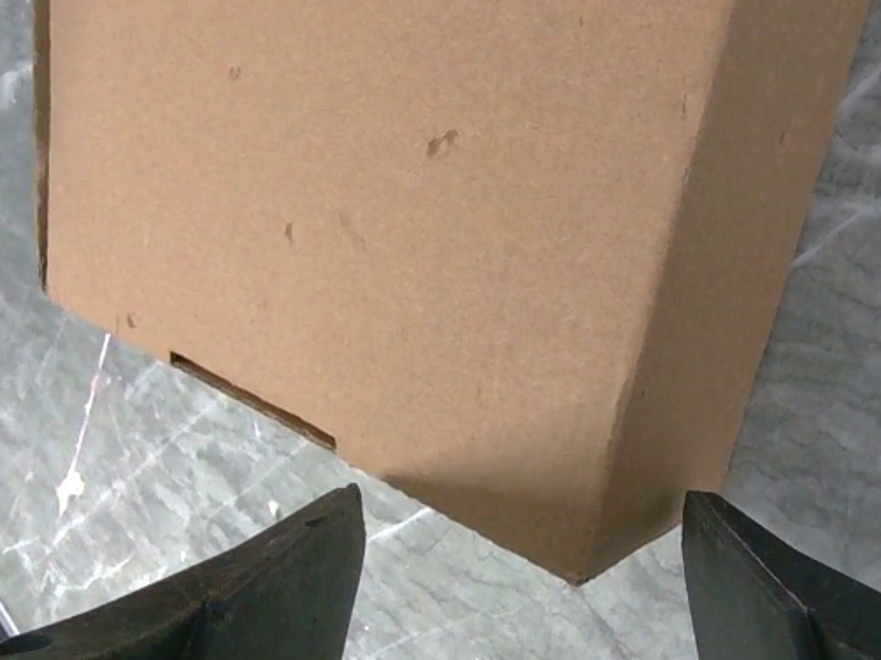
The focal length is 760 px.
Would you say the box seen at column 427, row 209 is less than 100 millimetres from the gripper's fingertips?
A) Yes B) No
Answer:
A)
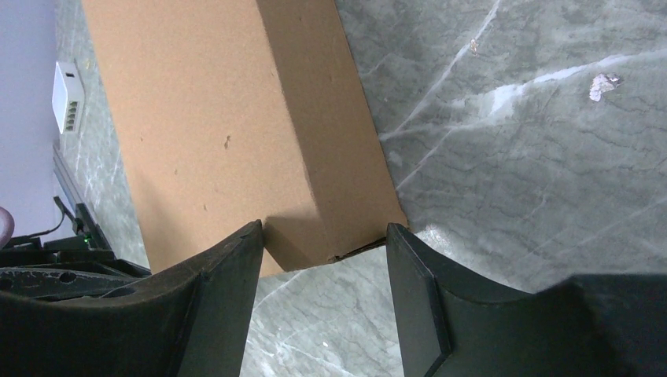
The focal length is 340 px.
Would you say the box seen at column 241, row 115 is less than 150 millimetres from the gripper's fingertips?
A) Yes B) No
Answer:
A)
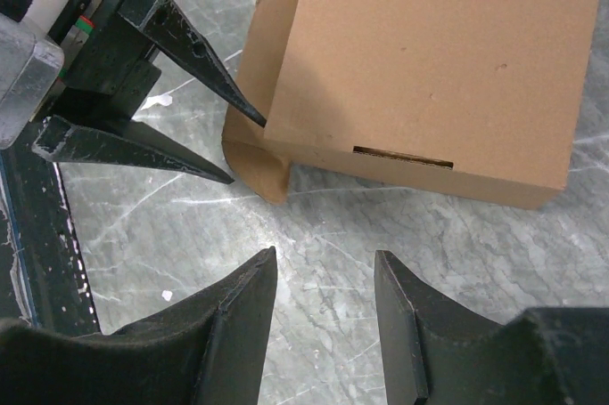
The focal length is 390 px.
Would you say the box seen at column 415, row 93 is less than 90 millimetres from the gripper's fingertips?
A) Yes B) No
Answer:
B)
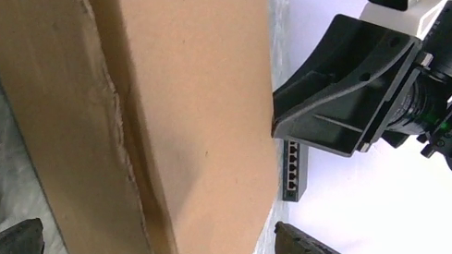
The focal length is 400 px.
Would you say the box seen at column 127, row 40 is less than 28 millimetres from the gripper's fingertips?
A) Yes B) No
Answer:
B)
